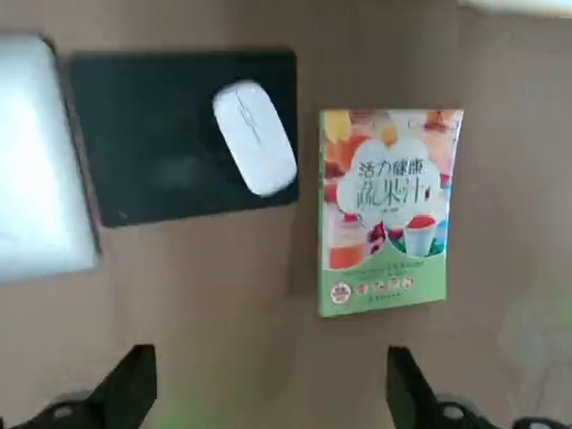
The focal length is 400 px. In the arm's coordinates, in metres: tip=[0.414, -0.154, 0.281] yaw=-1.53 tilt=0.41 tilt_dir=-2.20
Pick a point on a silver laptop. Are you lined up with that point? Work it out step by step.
Silver laptop: at (27, 229)
Where the gripper would land: (199, 174)
Gap right in the image ~ -0.162 m
Gap up in the image ~ -0.035 m
Image right, in the arm's axes = (cos(yaw), sin(yaw)) = (cos(-1.53), sin(-1.53)) = (0.041, -0.999)
Image up, in the arm's axes = (-sin(yaw), cos(yaw)) = (0.999, 0.041)
Move = gap right * image right + gap up * image up = -0.162 * (0.041, -0.999) + (-0.035) * (0.999, 0.041) = (-0.042, 0.160) m
Goal = tip + move = (0.414, -0.154) + (-0.042, 0.160) = (0.372, 0.006) m
Distance to move = sqrt((-0.042)**2 + 0.160**2) = 0.165 m
Lined up (within 0.02 m)? 0.165 >= 0.02, so no
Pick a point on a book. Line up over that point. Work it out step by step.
Book: at (387, 161)
Where the gripper would land: (199, 174)
Gap right in the image ~ 0.211 m
Gap up in the image ~ -0.004 m
Image right, in the arm's axes = (cos(yaw), sin(yaw)) = (cos(-1.53), sin(-1.53)) = (0.041, -0.999)
Image up, in the arm's axes = (-sin(yaw), cos(yaw)) = (0.999, 0.041)
Move = gap right * image right + gap up * image up = 0.211 * (0.041, -0.999) + (-0.004) * (0.999, 0.041) = (0.005, -0.211) m
Goal = tip + move = (0.414, -0.154) + (0.005, -0.211) = (0.419, -0.365) m
Distance to move = sqrt(0.005**2 + (-0.211)**2) = 0.211 m
Lined up before the move (within 0.02 m)? 0.211 >= 0.02, so no
